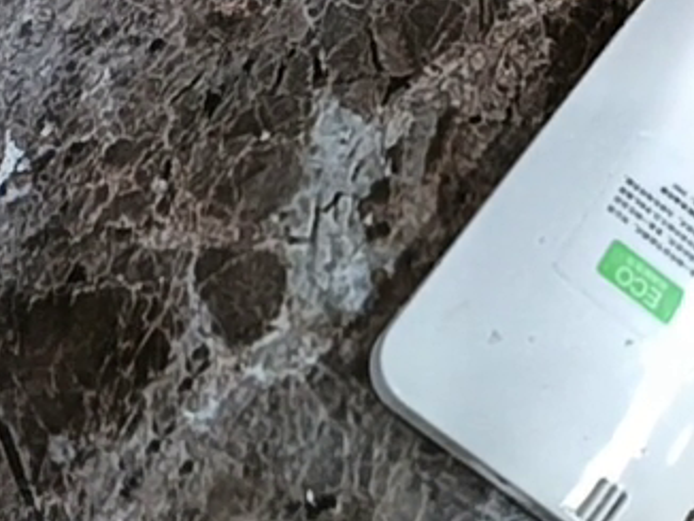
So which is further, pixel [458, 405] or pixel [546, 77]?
pixel [546, 77]

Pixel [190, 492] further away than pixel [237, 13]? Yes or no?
No.

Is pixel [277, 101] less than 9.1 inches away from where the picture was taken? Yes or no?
Yes.

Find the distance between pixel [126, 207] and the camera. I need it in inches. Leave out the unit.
4.9

